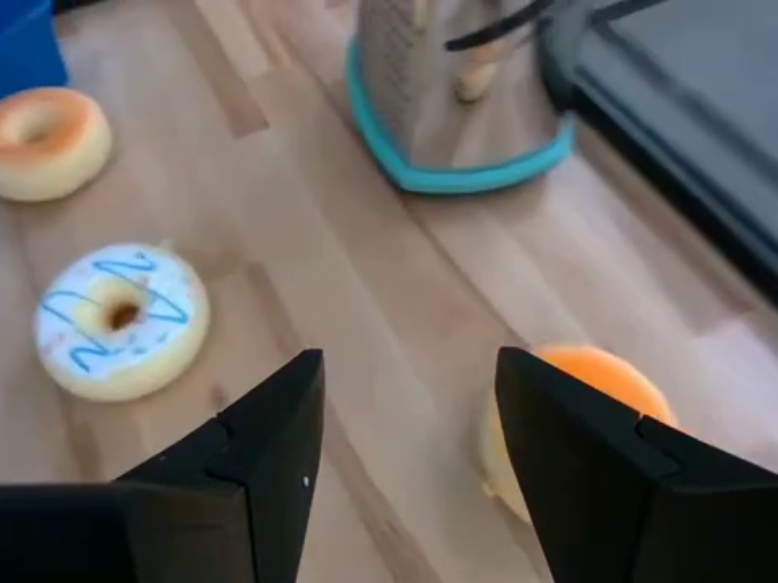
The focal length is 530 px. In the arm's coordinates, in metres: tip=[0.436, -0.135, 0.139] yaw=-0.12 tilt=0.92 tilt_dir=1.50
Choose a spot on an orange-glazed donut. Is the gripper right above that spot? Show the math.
Orange-glazed donut: at (38, 144)
Spot straight below the gripper: (414, 503)
Error right in the image ≈ -0.216 m
Error up in the image ≈ 0.193 m
Image right, in the arm's axes = (cos(yaw), sin(yaw)) = (cos(-0.12), sin(-0.12)) = (0.993, -0.120)
Image up, in the arm's axes = (-sin(yaw), cos(yaw)) = (0.120, 0.993)
Move = error right × image right + error up × image up = -0.216 × (0.993, -0.120) + 0.193 × (0.120, 0.993) = (-0.191, 0.218) m
Goal = tip + move = (0.436, -0.135) + (-0.191, 0.218) = (0.245, 0.083) m
Distance to move = √((-0.191)² + 0.218²) = 0.290 m
Lined up (within 0.02 m)? 0.290 ≥ 0.02, so no
